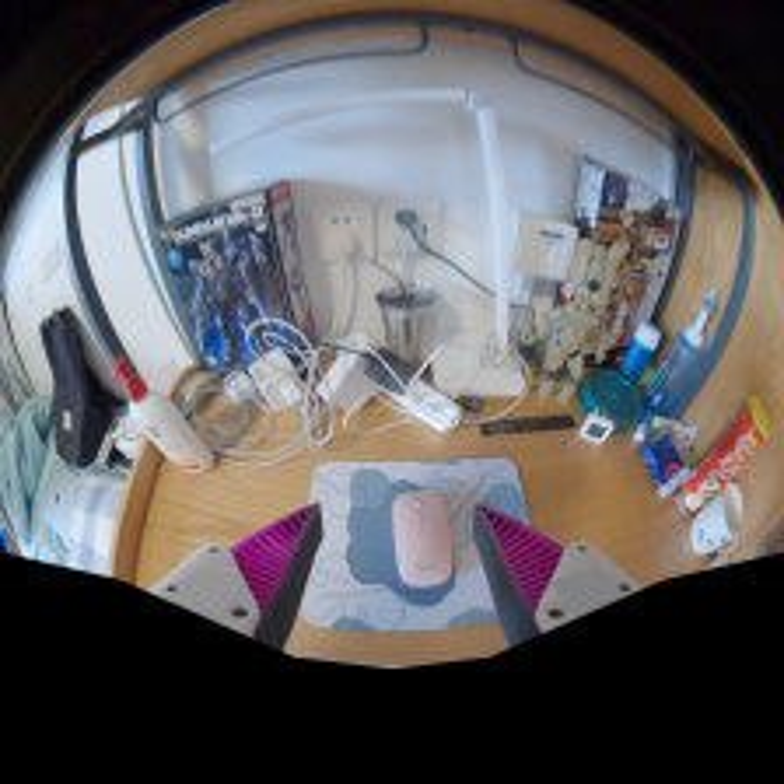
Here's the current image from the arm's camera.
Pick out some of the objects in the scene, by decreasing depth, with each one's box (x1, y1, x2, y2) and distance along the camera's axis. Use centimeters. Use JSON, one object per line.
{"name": "white desk lamp", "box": [210, 88, 522, 396], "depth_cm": 46.9}
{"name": "metal cup", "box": [374, 284, 438, 368], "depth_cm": 39.8}
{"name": "white power strip", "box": [388, 382, 462, 434], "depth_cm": 39.4}
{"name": "Gundam model box", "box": [158, 189, 308, 374], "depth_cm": 34.7}
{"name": "gold bear figurine", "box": [539, 231, 630, 406], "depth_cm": 33.6}
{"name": "pink computer mouse", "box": [392, 490, 452, 588], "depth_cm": 29.2}
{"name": "blue floral mouse pad", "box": [301, 458, 528, 630], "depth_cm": 28.5}
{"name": "white spray bottle", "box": [112, 357, 214, 472], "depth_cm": 27.7}

